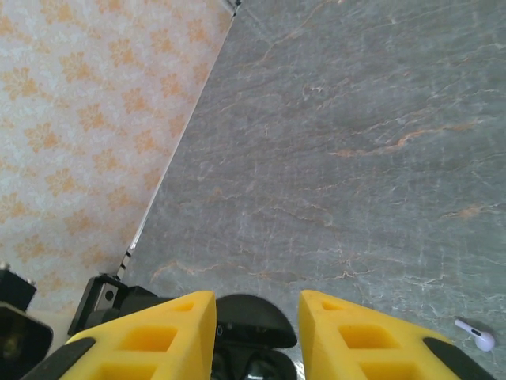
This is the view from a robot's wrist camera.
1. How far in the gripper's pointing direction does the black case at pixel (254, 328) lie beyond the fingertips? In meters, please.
0.019 meters
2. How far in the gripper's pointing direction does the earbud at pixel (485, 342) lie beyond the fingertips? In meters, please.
0.122 meters
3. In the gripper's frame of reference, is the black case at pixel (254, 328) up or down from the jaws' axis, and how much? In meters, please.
down: 0.034 meters
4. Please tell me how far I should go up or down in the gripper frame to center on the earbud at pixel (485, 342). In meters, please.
down: 0.178 meters
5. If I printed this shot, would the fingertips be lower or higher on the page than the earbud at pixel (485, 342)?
higher
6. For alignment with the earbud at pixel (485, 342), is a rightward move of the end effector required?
yes
